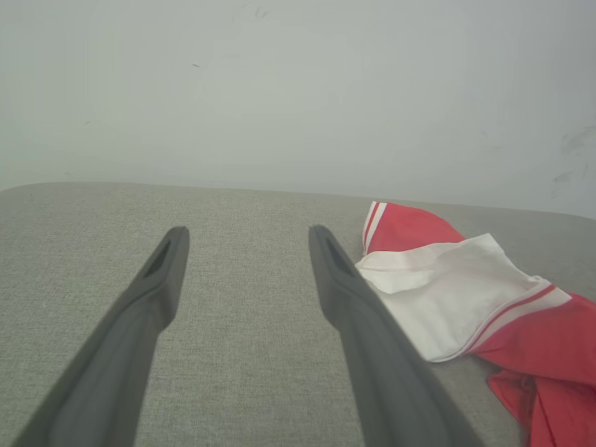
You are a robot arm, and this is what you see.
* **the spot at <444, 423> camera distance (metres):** 0.05
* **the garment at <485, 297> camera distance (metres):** 0.24
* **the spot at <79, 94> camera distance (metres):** 0.49
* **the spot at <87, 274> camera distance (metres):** 0.26
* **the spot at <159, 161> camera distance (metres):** 0.58
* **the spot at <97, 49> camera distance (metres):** 0.46
